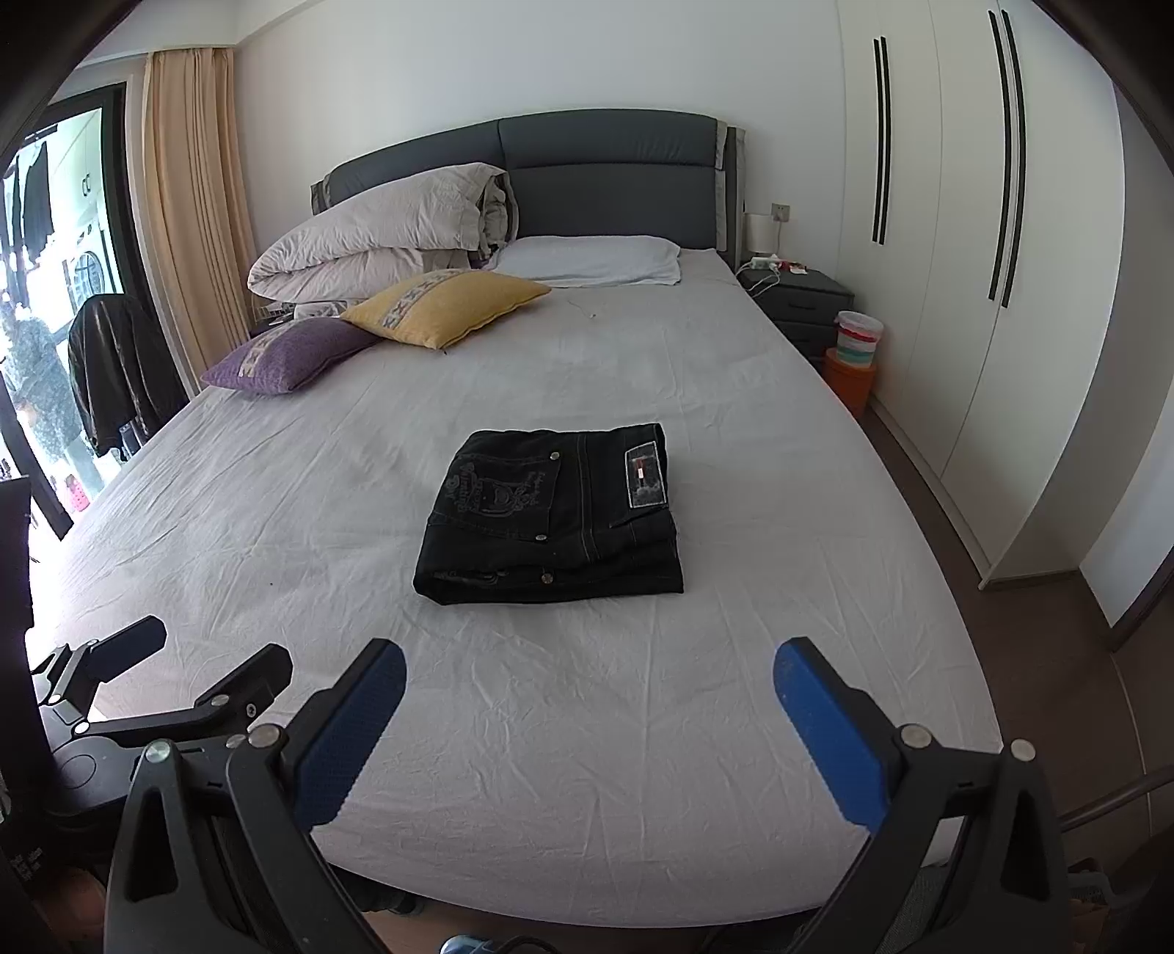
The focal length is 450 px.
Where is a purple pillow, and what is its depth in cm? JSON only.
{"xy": [290, 357], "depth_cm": 79.6}
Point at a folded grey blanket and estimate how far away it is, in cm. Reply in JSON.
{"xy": [382, 228], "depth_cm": 113.3}
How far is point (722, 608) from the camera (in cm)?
37.6
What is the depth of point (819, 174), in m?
1.394
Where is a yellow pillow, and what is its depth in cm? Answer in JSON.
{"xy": [445, 305], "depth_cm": 89.7}
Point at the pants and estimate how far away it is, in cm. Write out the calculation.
Location: (551, 529)
Edges: (428, 520), (670, 510)
Span in the image = √((670 - 428)² + (520 - 510)²) = 242 px
Real span ≈ 23.6 cm
Distance from the camera = focal length · real span / span in the image = 450 · 23.6 / 242 = 43.9 cm
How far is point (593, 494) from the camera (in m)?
0.457
